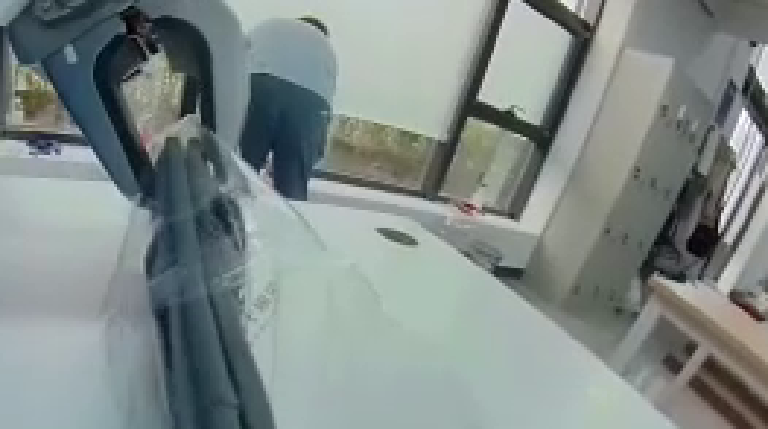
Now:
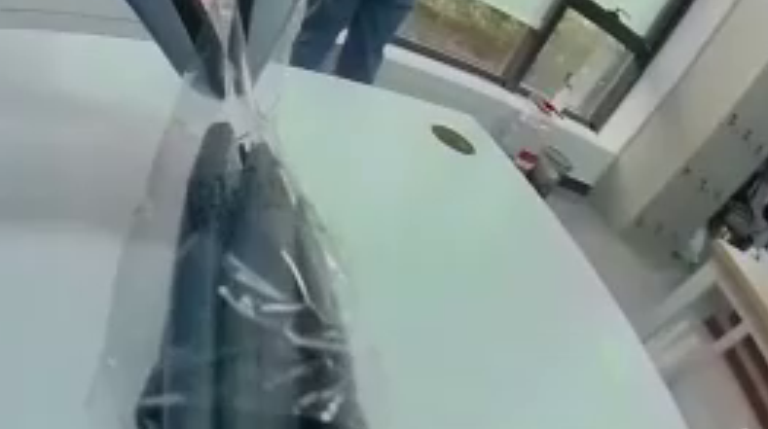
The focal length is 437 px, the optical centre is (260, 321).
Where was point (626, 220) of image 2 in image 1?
[563, 291]
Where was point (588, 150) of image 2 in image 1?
[513, 237]
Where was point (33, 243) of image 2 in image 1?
[38, 340]
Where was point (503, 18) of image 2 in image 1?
[413, 139]
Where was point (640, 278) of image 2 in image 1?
[593, 334]
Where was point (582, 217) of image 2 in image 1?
[523, 299]
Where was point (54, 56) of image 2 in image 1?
[32, 194]
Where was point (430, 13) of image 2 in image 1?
[347, 146]
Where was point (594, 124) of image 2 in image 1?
[513, 213]
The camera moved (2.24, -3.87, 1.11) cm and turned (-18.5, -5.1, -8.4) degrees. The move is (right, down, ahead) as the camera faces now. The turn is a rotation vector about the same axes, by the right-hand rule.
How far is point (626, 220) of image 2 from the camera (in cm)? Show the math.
In image 1: (563, 291)
Lens distortion: too large to triangulate
Estimated depth ≈ 237.2 cm
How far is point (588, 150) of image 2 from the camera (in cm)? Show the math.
In image 1: (513, 237)
Lens distortion: too large to triangulate
Estimated depth ≈ 236.6 cm
